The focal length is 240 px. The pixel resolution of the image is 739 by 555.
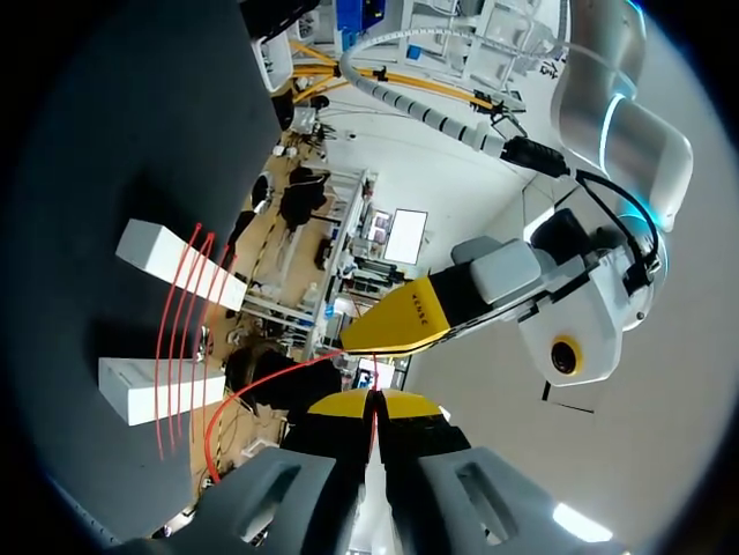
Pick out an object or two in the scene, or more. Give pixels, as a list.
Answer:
- thin red tape strand (270,377)

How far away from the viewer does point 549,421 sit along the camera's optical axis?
126.3 centimetres

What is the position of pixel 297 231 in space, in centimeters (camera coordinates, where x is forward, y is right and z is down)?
(240.9, -81.7, -53.5)

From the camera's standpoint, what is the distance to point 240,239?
67.30 inches

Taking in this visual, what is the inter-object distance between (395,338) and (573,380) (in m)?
0.131

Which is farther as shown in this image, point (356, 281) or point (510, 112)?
point (356, 281)

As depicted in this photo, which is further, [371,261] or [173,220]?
[371,261]

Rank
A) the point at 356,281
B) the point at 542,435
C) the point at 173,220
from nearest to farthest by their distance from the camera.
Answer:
the point at 173,220 < the point at 542,435 < the point at 356,281

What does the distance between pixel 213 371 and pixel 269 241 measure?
2010mm

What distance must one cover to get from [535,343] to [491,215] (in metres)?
3.810

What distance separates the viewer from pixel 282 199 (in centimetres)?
162.4

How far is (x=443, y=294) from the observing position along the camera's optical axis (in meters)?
0.105

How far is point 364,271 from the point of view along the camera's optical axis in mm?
4357

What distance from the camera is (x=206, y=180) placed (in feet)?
1.221

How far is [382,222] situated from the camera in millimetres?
2619

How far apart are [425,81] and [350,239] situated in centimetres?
154.7

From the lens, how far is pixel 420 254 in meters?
5.718

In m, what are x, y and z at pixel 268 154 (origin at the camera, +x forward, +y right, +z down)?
(0.560, -0.298, -0.357)
